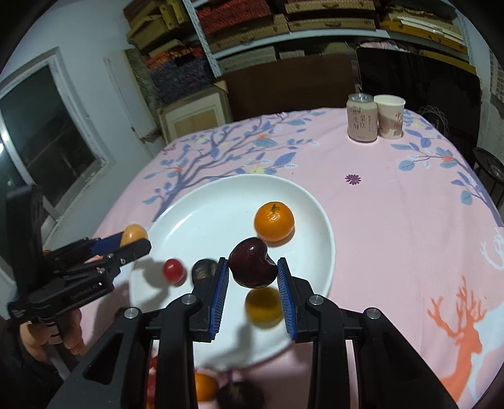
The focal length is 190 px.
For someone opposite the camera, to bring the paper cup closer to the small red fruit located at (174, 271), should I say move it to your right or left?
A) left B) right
B) right
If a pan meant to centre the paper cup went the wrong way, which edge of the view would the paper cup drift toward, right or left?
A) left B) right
B) right
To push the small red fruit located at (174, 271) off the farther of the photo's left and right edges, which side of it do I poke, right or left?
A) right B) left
B) left
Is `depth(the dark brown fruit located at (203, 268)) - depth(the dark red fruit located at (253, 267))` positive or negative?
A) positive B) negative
A) positive
